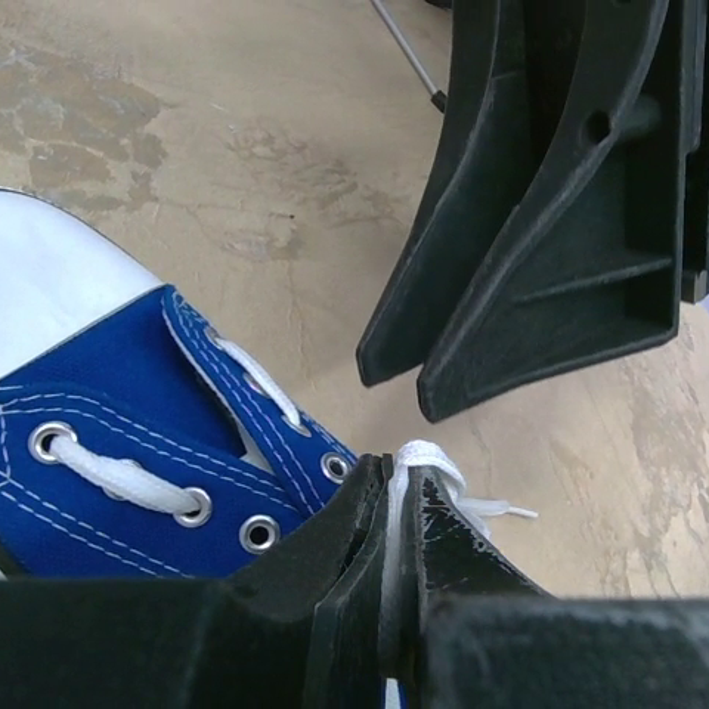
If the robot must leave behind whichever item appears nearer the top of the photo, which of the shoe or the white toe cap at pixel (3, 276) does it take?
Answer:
the shoe
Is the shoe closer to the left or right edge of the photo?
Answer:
left
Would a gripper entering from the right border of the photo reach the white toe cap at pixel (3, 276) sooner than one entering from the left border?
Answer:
no
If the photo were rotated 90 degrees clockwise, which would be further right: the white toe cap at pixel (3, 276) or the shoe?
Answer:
the white toe cap
